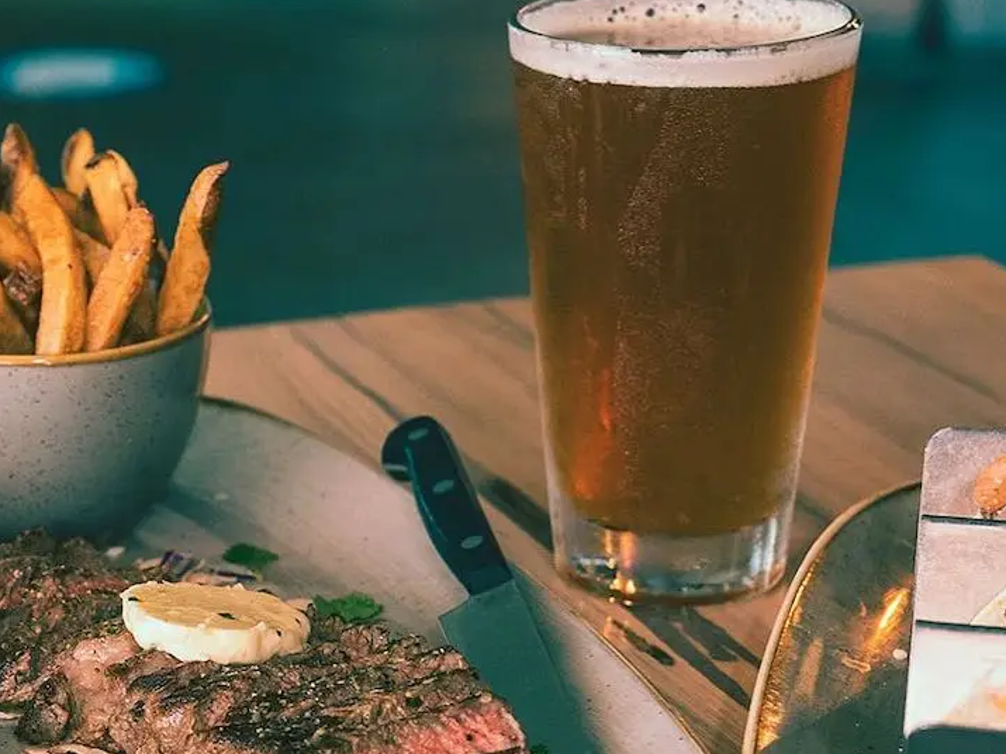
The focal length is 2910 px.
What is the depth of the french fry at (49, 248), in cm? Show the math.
Opposite edges: (23, 163), (54, 356)
Actual size ≈ 5.5 cm
Apparent size = √((54 - 23)² + (356 - 163)²) = 195 px
Depth = focal length · actual size / apparent size = 2910 · 5.5 / 195 = 82.1 cm
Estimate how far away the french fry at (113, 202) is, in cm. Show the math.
Opposite edges: (89, 160), (116, 238)
Actual size ≈ 2.4 cm
Apparent size = √((116 - 89)² + (238 - 160)²) = 83 px
Depth = focal length · actual size / apparent size = 2910 · 2.4 / 83 = 84.1 cm
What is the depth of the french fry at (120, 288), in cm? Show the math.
Opposite edges: (151, 213), (88, 352)
Actual size ≈ 4.3 cm
Apparent size = √((151 - 88)² + (352 - 213)²) = 153 px
Depth = focal length · actual size / apparent size = 2910 · 4.3 / 153 = 81.8 cm
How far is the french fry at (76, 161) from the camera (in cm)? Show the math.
Opposite edges: (85, 128), (69, 192)
Actual size ≈ 2.0 cm
Apparent size = √((85 - 69)² + (192 - 128)²) = 66 px
Depth = focal length · actual size / apparent size = 2910 · 2.0 / 66 = 88.2 cm
